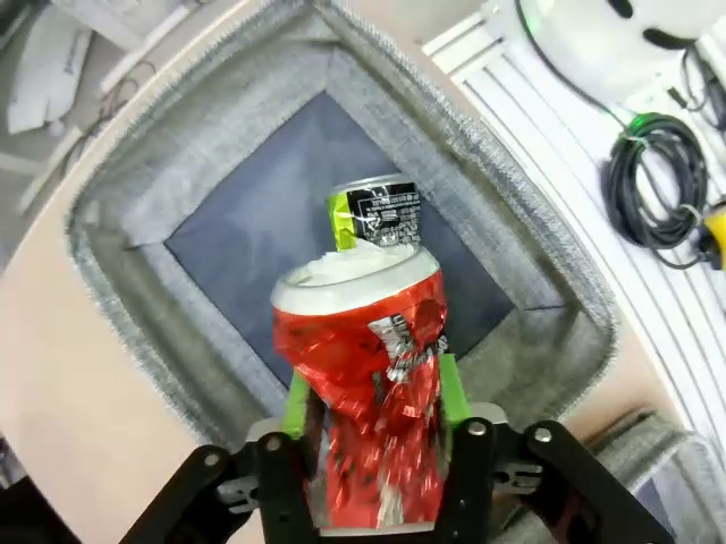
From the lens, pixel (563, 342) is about 23.2 centimetres away.
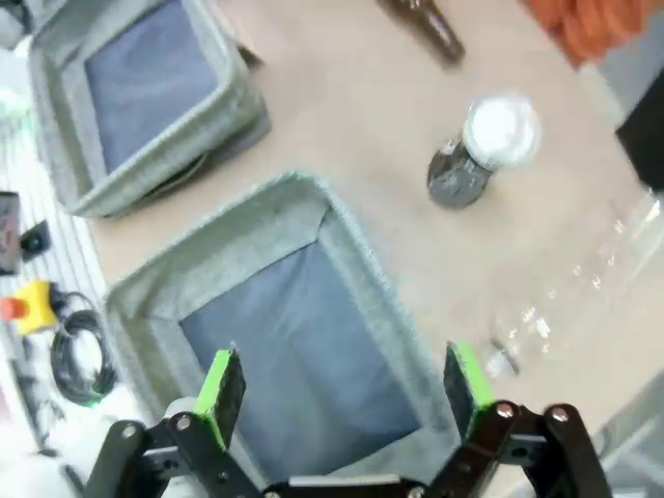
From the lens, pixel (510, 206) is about 34.6 centimetres away.
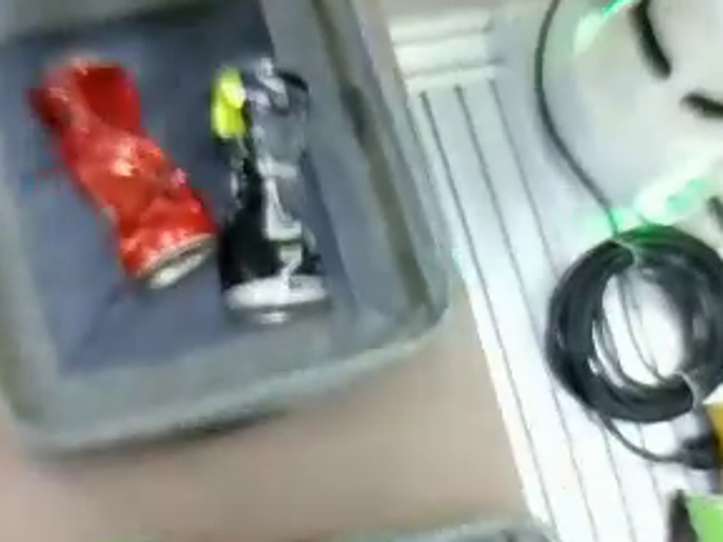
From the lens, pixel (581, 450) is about 65.3 centimetres away.
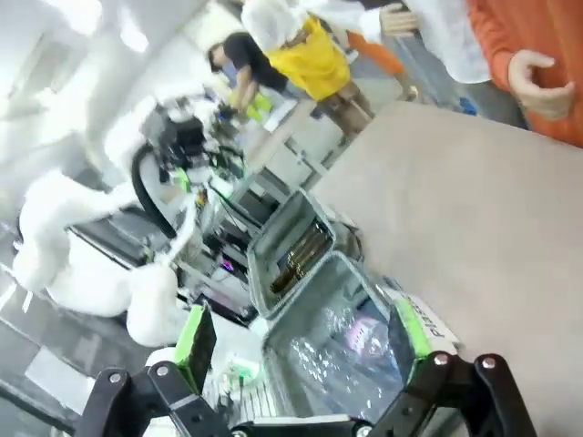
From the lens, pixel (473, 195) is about 47.8 centimetres away.
